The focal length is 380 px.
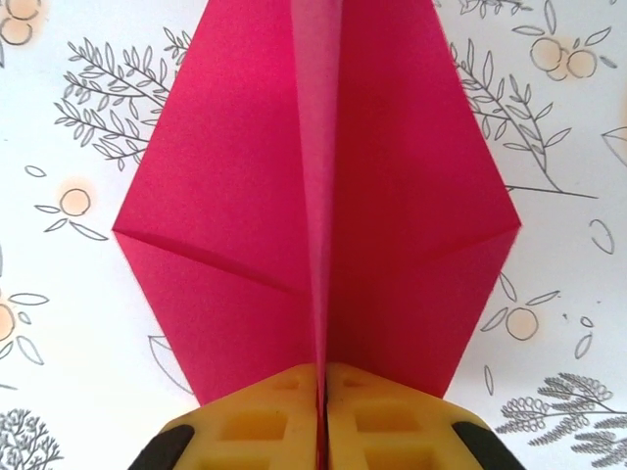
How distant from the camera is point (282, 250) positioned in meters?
0.097

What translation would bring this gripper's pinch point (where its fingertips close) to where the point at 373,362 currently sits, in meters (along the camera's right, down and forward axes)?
(0.013, -0.004, 0.000)

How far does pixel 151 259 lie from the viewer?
0.329 feet

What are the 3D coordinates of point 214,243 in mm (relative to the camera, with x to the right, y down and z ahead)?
(-26, 2, 98)

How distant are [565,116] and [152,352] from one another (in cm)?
13.6

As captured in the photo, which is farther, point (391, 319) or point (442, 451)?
point (391, 319)

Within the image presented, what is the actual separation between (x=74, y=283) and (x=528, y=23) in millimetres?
150

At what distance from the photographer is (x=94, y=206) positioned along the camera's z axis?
10.9cm

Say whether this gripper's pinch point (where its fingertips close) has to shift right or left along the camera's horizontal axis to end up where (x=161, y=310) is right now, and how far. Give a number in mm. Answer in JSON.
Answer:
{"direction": "left", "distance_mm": 41}

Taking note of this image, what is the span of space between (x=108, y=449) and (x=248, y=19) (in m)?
0.125

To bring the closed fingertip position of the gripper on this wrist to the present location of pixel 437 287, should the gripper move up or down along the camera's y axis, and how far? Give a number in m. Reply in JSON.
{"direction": "up", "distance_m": 0.023}

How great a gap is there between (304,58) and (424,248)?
5.6 centimetres

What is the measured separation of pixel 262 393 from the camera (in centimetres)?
7.4

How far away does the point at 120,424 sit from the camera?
10.9 cm

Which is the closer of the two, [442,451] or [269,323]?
[442,451]

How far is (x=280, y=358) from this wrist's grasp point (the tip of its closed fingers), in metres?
0.012

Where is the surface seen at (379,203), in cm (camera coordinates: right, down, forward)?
(1.5, -0.8, 9.4)

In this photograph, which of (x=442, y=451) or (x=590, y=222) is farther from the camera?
(x=590, y=222)

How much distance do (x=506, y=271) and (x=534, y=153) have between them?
3.5 centimetres

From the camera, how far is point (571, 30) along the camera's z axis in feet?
0.355

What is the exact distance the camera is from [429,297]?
0.307ft

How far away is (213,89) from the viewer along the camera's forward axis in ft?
0.321

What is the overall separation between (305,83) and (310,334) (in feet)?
0.206

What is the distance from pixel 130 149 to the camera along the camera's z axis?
0.109 metres

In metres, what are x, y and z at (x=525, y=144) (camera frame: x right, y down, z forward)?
(0.060, -0.026, 0.108)
